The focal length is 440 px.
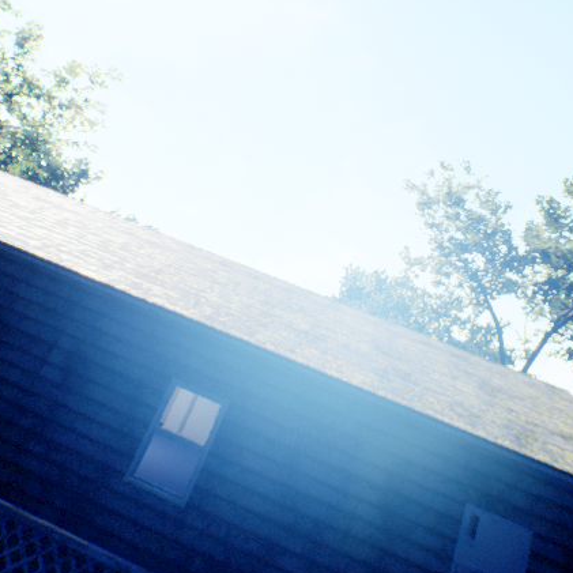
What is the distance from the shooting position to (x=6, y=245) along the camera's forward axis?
7098mm

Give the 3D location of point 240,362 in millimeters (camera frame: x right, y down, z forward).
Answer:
(-725, 1235, 7654)

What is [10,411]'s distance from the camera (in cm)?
778

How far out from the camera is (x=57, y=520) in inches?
290

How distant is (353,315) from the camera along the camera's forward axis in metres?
11.6

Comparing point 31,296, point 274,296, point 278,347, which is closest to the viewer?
point 278,347

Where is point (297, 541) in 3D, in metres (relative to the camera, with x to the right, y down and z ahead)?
(0.22, 3.71, 7.00)

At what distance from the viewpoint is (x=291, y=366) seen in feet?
20.9

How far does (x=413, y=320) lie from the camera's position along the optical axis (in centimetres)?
5157

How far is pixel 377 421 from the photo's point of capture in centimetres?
726

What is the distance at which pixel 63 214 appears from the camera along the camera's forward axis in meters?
11.1

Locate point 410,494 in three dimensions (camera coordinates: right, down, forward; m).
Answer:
(1.95, 3.16, 6.99)

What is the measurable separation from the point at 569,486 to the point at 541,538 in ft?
2.89

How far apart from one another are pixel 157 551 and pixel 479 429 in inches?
197

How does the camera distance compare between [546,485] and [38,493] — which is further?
[38,493]

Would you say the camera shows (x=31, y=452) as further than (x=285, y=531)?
Yes

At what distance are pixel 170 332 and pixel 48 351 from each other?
203cm

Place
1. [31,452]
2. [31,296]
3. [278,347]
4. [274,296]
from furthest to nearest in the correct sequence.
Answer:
[274,296] > [31,296] > [31,452] > [278,347]

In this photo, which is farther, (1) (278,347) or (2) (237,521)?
(2) (237,521)

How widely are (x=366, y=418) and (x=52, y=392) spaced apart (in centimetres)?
514

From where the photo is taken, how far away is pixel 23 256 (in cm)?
705

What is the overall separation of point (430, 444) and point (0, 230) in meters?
7.76

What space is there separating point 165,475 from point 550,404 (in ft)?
30.7
